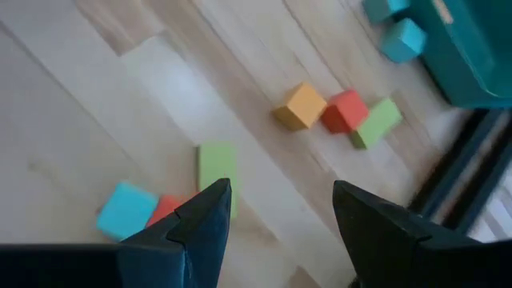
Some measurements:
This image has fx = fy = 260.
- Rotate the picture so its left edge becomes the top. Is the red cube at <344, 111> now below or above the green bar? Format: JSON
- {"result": "below"}
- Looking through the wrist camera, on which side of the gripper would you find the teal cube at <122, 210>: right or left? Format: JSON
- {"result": "left"}
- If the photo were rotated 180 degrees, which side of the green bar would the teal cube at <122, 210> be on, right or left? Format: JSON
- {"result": "right"}
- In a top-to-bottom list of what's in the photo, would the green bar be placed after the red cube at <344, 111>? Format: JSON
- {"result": "yes"}
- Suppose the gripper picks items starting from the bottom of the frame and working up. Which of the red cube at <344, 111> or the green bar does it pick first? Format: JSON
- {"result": "the green bar"}
